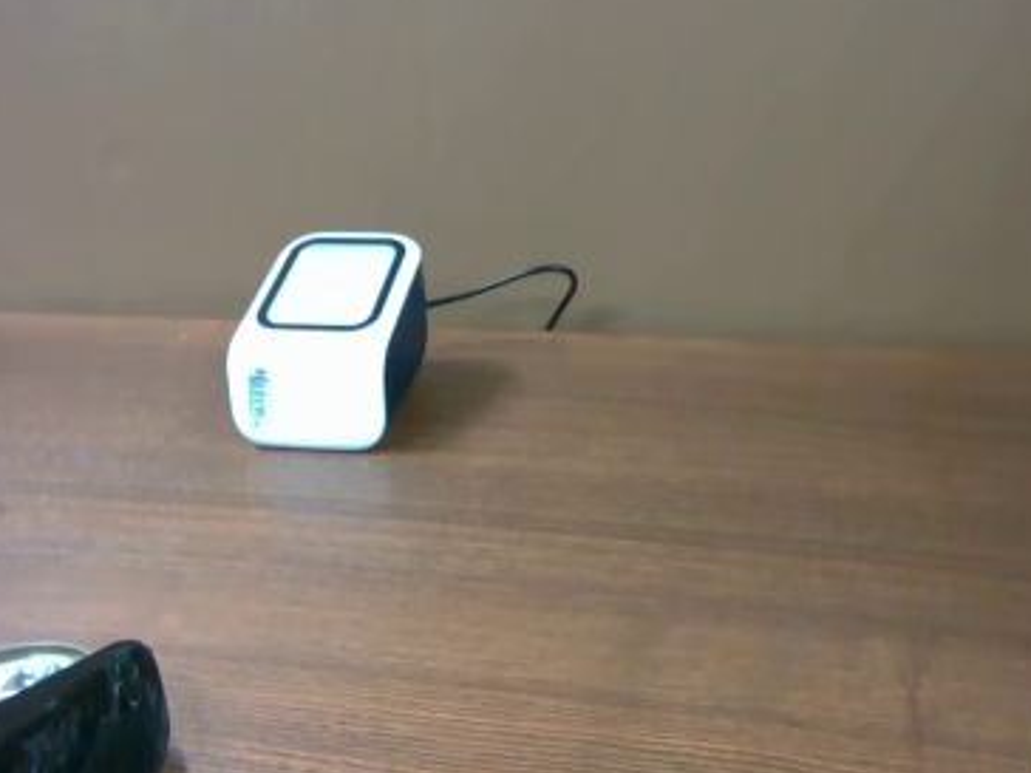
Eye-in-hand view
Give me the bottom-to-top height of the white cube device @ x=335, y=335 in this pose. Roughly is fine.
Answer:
It's 87 mm tall.
